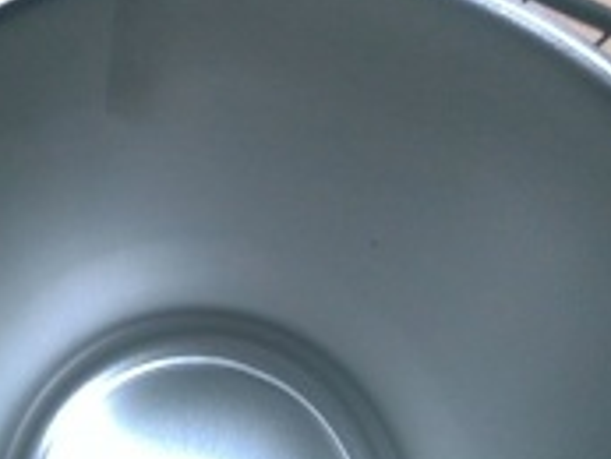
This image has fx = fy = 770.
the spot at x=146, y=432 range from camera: 113 millimeters
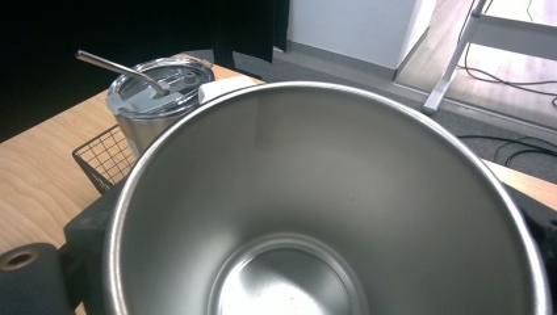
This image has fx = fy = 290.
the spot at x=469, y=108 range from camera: 1558 millimeters
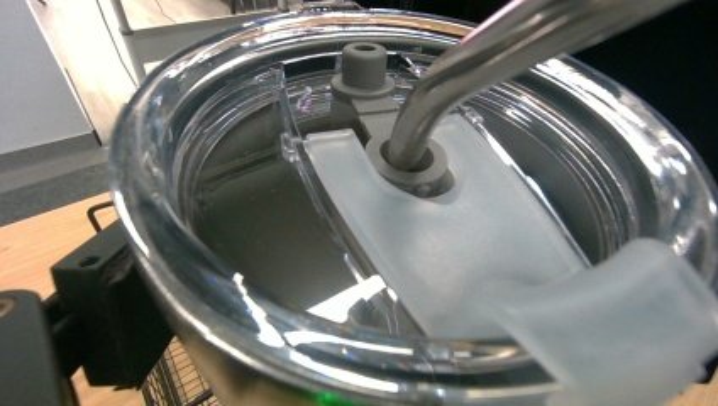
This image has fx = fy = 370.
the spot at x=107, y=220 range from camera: 402 millimeters
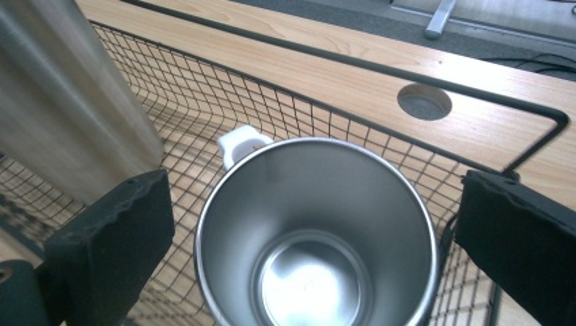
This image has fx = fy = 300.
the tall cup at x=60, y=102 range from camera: 163 millimeters
